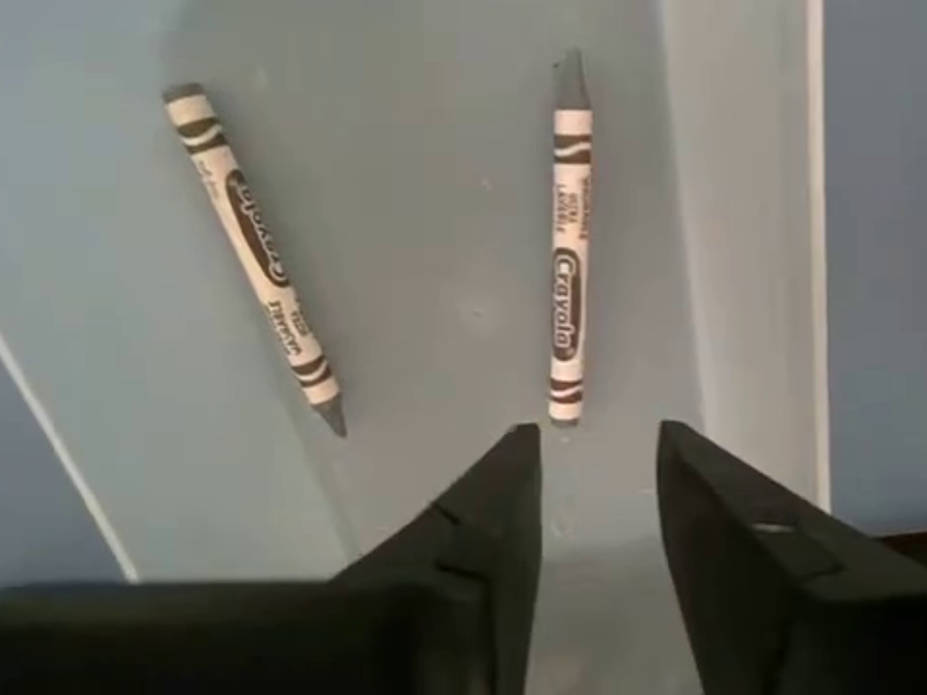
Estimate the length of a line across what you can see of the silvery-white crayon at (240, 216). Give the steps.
Real size ≈ 9.2 cm
Edge pixels: (178, 87), (345, 431)
Apparent size = √((345 - 178)² + (431 - 87)²) = 382 px
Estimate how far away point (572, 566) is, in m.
0.198
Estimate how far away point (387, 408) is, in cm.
17.5
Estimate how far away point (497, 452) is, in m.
0.086
